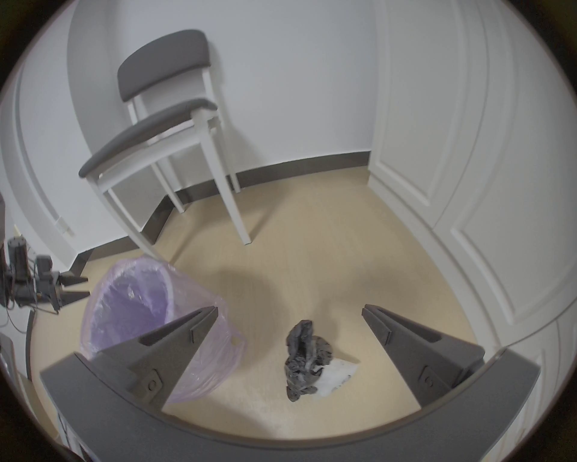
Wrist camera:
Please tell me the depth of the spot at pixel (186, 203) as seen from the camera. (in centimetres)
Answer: approx. 78.3 cm
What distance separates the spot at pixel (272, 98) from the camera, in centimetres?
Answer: approx. 53.3 cm
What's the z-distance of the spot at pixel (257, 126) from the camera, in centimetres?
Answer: approx. 61.0 cm
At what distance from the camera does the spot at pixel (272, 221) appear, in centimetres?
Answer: approx. 59.7 cm
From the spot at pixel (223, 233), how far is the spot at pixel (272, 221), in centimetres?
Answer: approx. 19.6 cm
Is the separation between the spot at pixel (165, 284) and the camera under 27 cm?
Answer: yes
